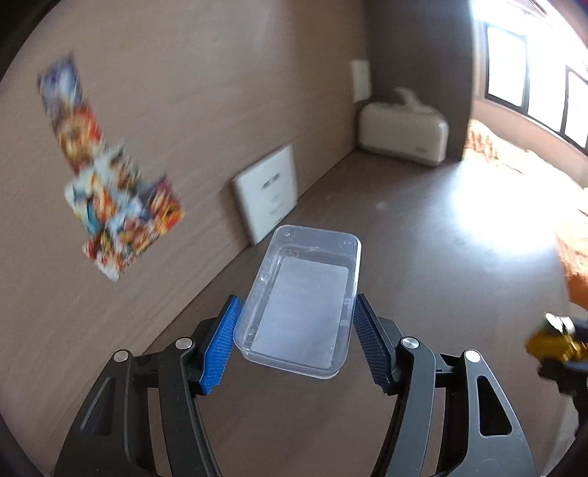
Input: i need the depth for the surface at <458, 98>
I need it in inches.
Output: 11.3 in
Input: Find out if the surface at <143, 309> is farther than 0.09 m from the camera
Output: yes
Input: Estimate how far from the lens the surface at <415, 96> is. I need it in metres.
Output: 0.345 m
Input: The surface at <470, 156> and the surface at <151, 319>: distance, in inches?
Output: 25.6 in
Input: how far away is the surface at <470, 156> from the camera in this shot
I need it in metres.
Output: 0.383 m
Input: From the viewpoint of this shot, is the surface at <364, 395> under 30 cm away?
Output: yes
